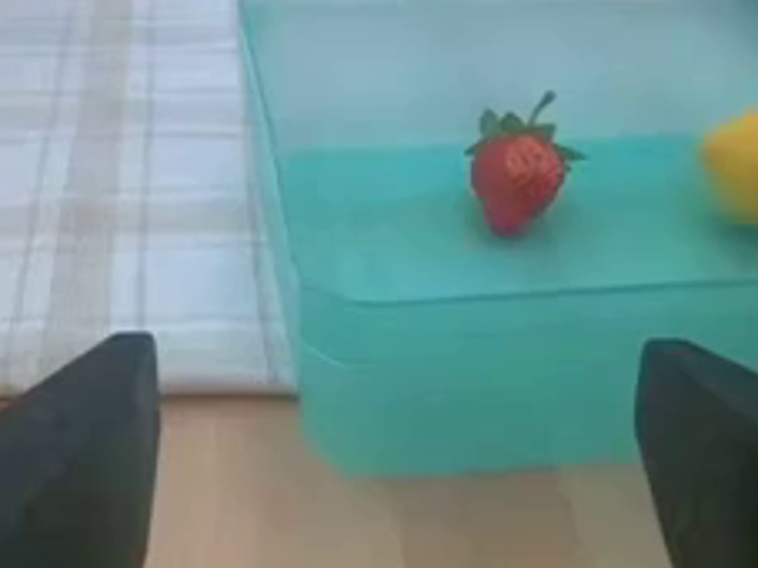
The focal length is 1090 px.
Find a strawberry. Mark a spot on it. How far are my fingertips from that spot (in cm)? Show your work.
Where the fingertips would meet: pixel (390, 416), depth ≈ 10.9 cm
Strawberry: pixel (515, 155), depth ≈ 37.7 cm
Ahead = object depth − fingertip depth = 37.7 − 10.9 = 26.8 cm
Right of the fingertips ≈ 6.9 cm
Down from the fingertips ≈ -4.5 cm
Total distance = √(ahead² + right² + down²) = √(26.8² + 6.9² + (-4.5)²) = 28.0 cm
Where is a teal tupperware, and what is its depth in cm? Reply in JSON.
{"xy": [465, 332], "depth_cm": 25.9}
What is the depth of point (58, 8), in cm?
52.2
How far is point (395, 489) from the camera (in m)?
0.299
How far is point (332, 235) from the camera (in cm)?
38.7
